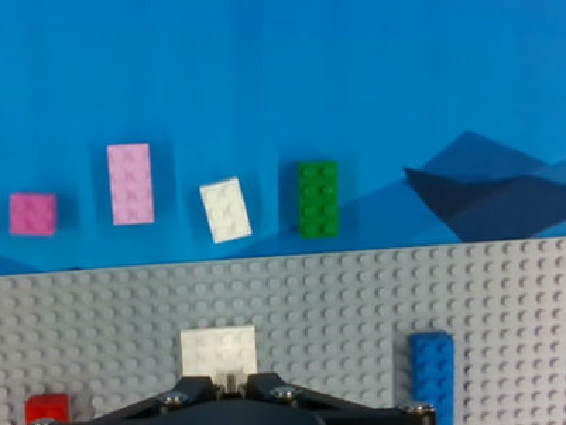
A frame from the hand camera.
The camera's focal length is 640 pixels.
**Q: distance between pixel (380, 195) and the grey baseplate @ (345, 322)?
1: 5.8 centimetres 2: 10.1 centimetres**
1: 5.8 centimetres

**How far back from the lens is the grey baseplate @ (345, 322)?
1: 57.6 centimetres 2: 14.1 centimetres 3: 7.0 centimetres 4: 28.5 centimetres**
4: 28.5 centimetres

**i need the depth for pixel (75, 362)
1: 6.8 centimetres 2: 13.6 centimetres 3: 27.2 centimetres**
3: 27.2 centimetres

